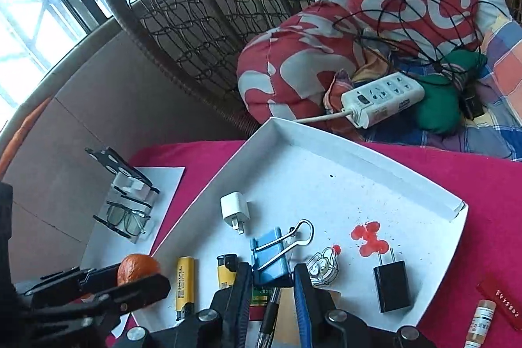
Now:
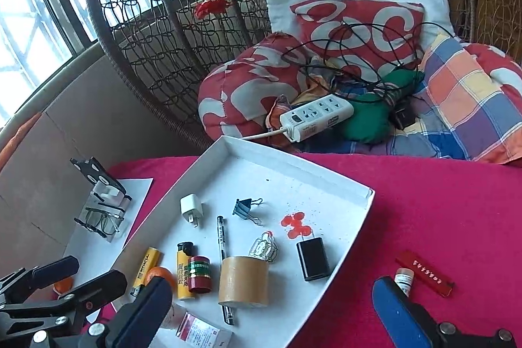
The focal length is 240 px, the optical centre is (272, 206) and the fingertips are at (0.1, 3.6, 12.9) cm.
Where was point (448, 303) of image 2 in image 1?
[520, 339]
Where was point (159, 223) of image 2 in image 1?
[195, 224]
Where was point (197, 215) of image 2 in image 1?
[242, 219]
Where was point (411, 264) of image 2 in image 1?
[494, 294]
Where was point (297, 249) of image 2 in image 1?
[373, 273]
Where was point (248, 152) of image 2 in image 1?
[305, 139]
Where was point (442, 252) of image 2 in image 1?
out of view
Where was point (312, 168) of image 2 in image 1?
[391, 167]
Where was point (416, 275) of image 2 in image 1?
[497, 308]
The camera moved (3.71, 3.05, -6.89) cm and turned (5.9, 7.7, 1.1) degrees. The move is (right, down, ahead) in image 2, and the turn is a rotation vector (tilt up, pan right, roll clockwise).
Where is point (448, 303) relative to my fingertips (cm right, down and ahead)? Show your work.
Match in image 1: (520, 339)
Lens distortion: too large to triangulate
Estimated depth: about 19.6 cm
Right of the camera: about 19.6 cm
Down from the camera: about 10.8 cm
From the fingertips = (right, down, depth) - fingertips = (19.6, 10.8, 19.6) - (0.1, 3.6, 12.9) = (19.5, 7.2, 6.7) cm
Between the fingers? no
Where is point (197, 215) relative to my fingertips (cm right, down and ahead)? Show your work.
Match in image 1: (242, 219)
Lens distortion: small
Corrected for the turn = (242, 219) rotated by (-5.9, -7.7, -1.1) degrees = (208, 246)
Shift in y = 246 - 215 = 31 px
Pixels from centre = 246 - 206 = 40 px
Depth = (focal length * move down - pixels from centre * move ahead) / shift = (240 * 3.05 - 40 * (-6.89)) / 31 = (732 - (-275.6)) / 31 = 1007.6 / 31 = 32.5 cm
Right of the camera: about -10.5 cm
Down from the camera: about 1.3 cm
From the fingertips = (right, down, depth) - fingertips = (-10.5, 1.3, 32.5) - (0.1, 3.6, 12.9) = (-10.6, -2.3, 19.6) cm
Between the fingers? no
